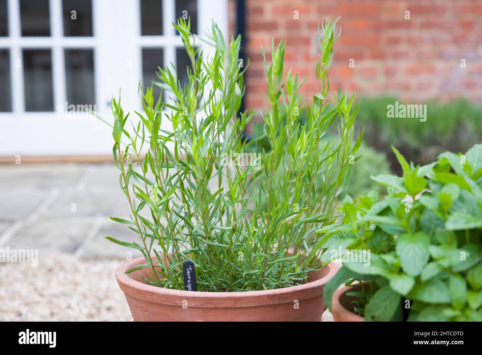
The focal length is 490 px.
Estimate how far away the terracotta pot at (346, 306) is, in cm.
91.9
